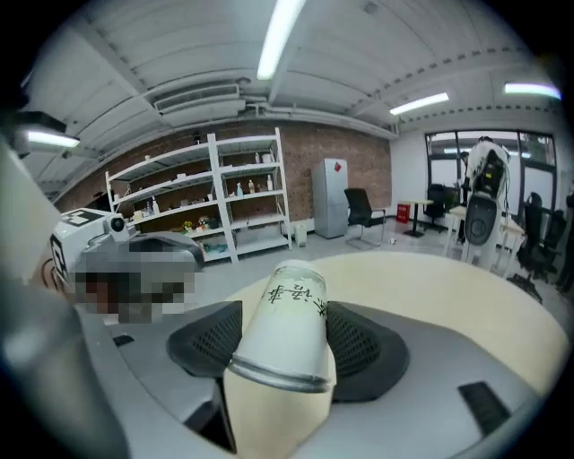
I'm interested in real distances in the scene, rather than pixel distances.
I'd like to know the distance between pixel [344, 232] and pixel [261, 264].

1.96 m

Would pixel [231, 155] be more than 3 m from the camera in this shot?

no

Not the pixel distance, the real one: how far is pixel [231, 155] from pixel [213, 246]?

1.81 m

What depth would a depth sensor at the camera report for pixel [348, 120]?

2.42 m

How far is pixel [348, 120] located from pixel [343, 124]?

0.19 m

